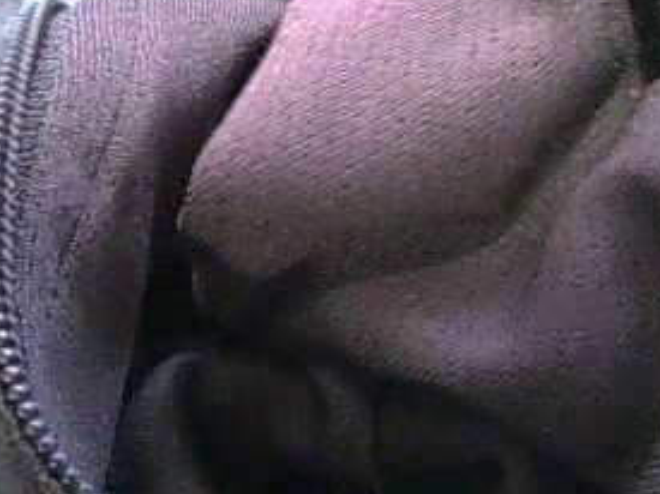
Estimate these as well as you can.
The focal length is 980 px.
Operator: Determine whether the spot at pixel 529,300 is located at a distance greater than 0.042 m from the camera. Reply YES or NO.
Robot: YES
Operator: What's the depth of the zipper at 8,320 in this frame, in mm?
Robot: About 65 mm
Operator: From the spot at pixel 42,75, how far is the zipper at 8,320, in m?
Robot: About 0.019 m
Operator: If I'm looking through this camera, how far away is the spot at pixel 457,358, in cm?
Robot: About 7.5 cm
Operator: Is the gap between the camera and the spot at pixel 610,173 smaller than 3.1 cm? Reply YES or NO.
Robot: NO
